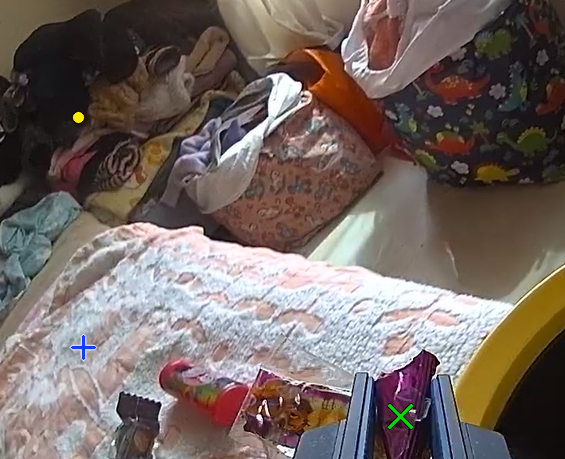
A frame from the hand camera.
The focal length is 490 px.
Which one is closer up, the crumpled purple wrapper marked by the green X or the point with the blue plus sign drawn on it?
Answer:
the crumpled purple wrapper marked by the green X
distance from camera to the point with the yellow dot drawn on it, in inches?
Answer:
around 65.3 inches
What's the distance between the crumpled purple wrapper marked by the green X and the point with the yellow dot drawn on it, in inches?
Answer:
around 70.9 inches
